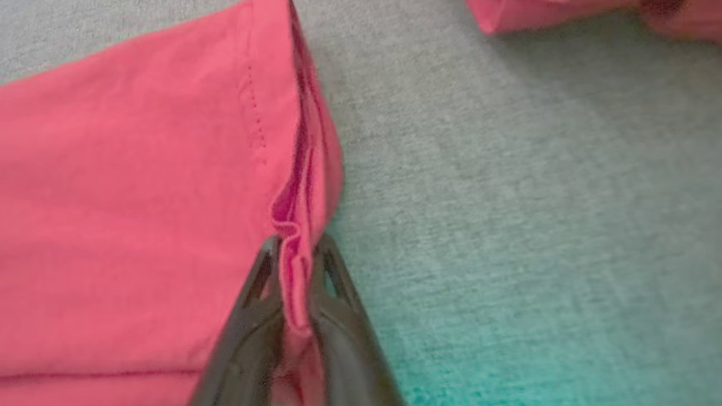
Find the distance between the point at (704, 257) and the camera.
4.0 inches.

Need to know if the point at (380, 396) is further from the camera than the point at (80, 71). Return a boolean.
false

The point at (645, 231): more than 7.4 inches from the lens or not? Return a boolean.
false

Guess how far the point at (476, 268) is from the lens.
The depth is 4.0 inches.

